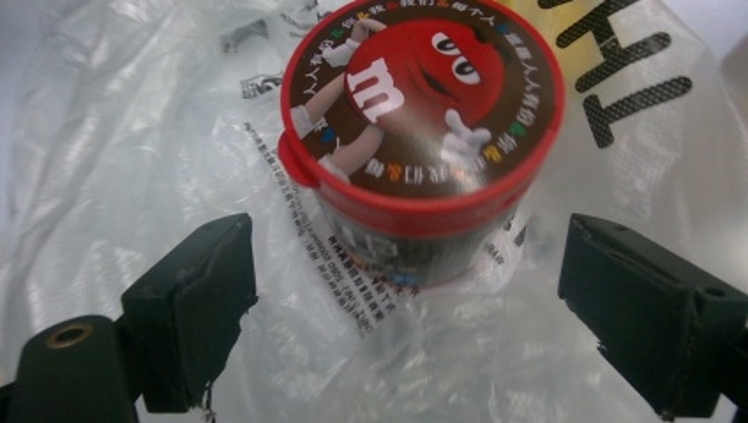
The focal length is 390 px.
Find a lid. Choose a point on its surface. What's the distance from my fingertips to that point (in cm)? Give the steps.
Where the fingertips would meet: at (403, 233), depth ≈ 11.2 cm
Lid: at (424, 90), depth ≈ 8.2 cm
Ahead = object depth − fingertip depth = 8.2 − 11.2 = -3.0 cm
Right of the fingertips ≈ 0.2 cm
Down from the fingertips ≈ -3.2 cm
Distance = √(ahead² + right² + down²) = √((-3.0)² + 0.2² + (-3.2)²) = 4.4 cm
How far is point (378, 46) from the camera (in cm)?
8.9
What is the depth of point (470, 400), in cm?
10.1
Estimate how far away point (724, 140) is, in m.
0.097
